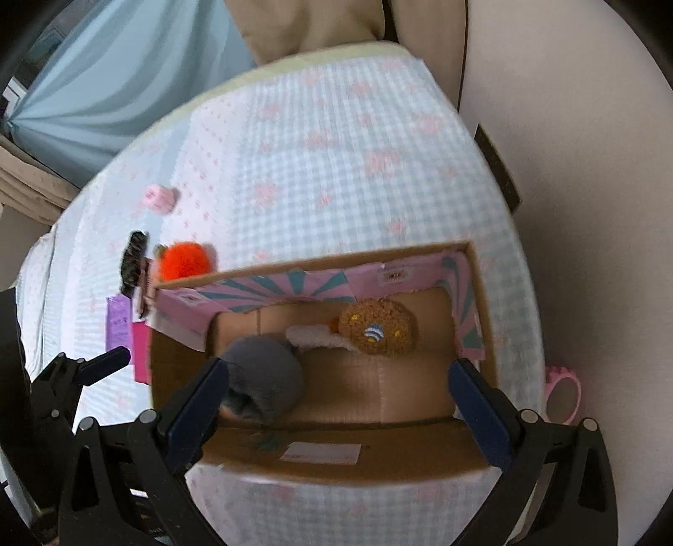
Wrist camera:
Is the point at 313,70 less than 82 cm away from where the picture was taken?
Yes
Please report the distance between the lens and the point at 190,319. Answer in centimeters. Digits only.
27.6
Along the viewing direction, how far away is the point at 512,385? Answer in centimeters. Digits only.
21.5
Distance of the point at 466,223 from the lens? Answer in centimeters. Digits only.
27.3
please estimate depth for the point at 249,312
Answer in centimeters. Digits only.
30.0
camera to the point at 486,208 longer than camera to the point at 436,469?
Yes
